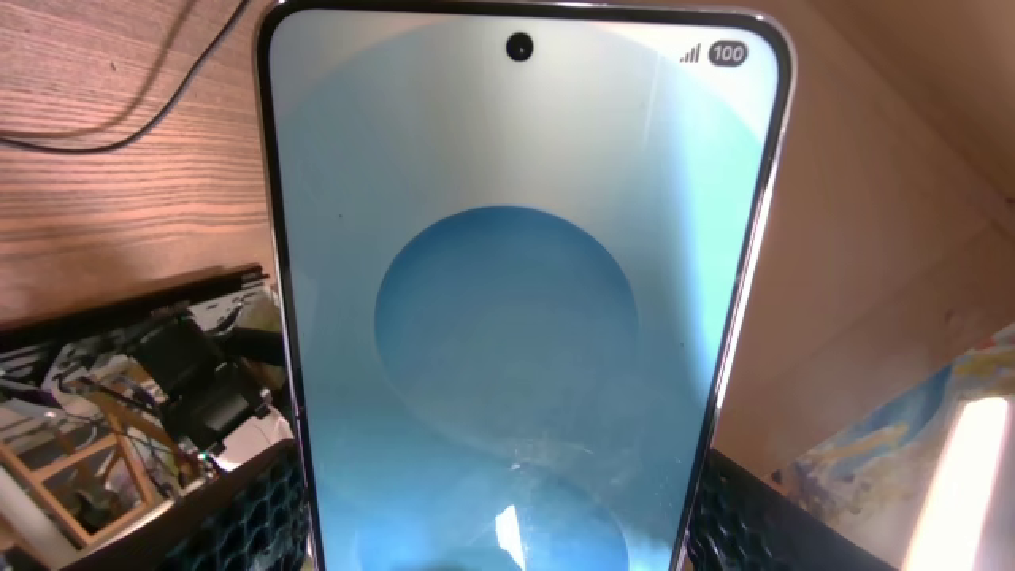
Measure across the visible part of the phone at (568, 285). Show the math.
True size ≈ 7.0 cm
Edges: (279, 285), (747, 285)
Size in the image = 747 − 279 = 468 px
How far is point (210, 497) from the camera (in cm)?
7.1
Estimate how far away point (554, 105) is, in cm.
6.7
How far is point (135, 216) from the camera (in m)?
0.390
